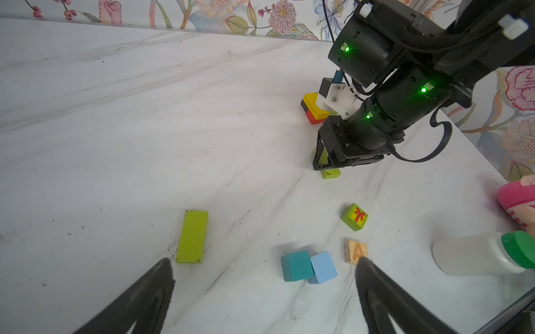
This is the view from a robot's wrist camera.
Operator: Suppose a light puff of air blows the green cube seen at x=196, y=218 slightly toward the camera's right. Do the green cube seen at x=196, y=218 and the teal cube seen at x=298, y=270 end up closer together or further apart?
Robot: Closer together
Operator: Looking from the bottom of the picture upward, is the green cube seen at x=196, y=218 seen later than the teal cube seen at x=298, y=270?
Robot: Yes
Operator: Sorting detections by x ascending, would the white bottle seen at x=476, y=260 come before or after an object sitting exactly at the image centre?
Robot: After
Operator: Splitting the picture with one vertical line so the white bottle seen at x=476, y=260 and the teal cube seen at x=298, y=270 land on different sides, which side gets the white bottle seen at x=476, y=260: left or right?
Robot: Right
